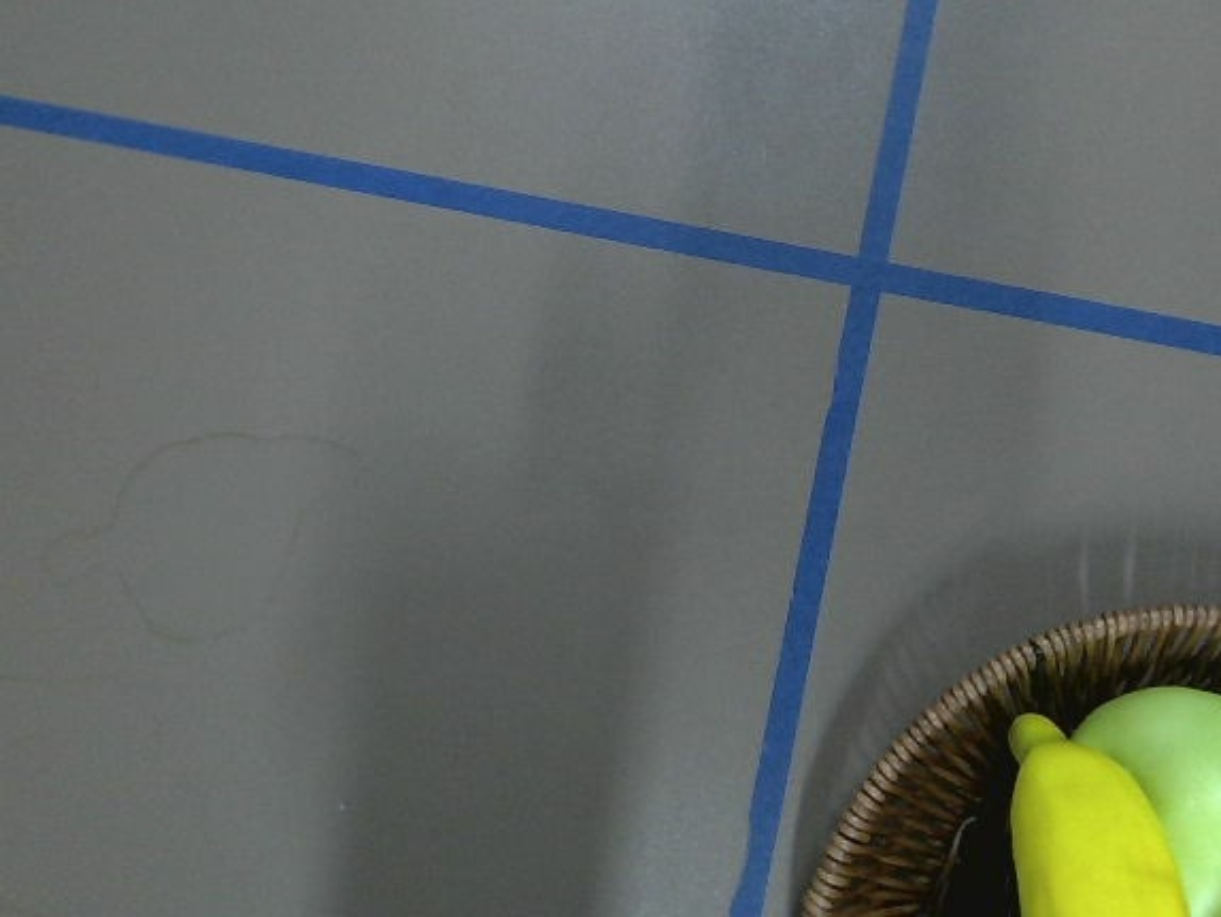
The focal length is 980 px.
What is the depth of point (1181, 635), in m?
0.273
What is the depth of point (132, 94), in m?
0.330
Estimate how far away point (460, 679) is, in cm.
31.5
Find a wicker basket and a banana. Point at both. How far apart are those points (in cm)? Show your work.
Wicker basket: at (920, 843), depth ≈ 28.9 cm
Banana: at (1090, 843), depth ≈ 21.7 cm
Difference in the image plane ≈ 3.8 cm
Depth difference = 28.9 - 21.7 = 7.2 cm
Total distance = sqrt(difference in the image plane^2 + depth difference^2) = sqrt(3.8^2 + 7.2^2) = 8.1 cm
